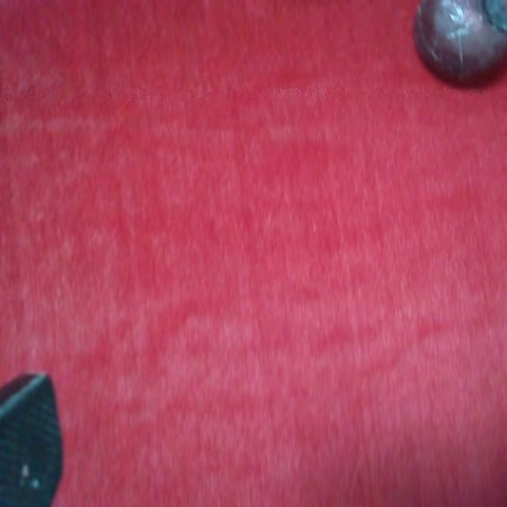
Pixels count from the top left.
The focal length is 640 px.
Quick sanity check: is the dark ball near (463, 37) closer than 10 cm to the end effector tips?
no
